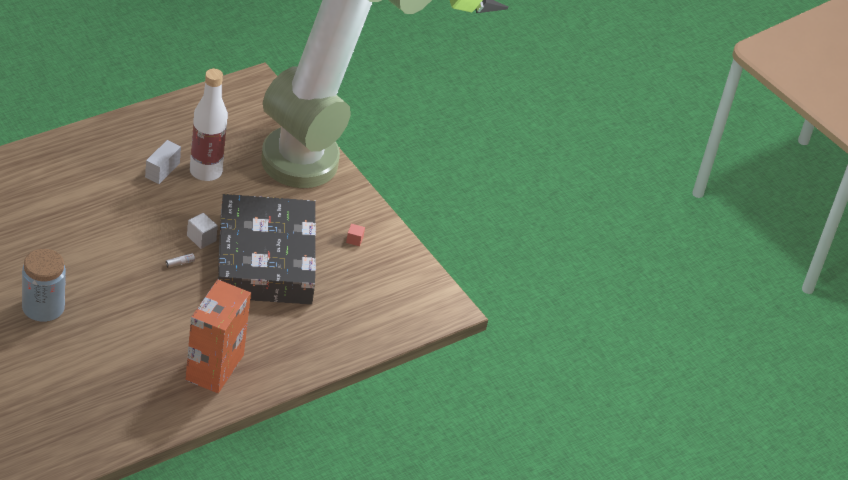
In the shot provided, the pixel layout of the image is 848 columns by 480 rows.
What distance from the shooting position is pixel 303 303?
3.713 meters

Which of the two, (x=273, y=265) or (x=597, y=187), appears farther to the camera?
(x=597, y=187)

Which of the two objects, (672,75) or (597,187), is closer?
(597,187)

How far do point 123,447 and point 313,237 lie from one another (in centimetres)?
55.0

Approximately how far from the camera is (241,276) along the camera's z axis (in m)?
3.667

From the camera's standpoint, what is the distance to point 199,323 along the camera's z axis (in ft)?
11.310

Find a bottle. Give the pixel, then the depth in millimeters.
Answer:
(209, 130), 3815 millimeters

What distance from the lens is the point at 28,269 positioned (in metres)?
3.529

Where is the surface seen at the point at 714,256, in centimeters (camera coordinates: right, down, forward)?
(69.3, 3.9, 508.4)

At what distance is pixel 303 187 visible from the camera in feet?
12.850

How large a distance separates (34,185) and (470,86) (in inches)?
70.85

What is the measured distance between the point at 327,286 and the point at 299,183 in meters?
0.249

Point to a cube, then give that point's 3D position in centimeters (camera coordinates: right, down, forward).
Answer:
(355, 235), at (-12.3, -0.8, 381.8)

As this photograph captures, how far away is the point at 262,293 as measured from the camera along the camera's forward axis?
3.691 m

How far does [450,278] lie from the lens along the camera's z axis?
3.808 meters

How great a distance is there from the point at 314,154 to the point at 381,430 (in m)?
0.867

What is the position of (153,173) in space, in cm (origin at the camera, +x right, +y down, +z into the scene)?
(-49.1, -12.1, 386.9)

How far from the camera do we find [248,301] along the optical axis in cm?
350.9
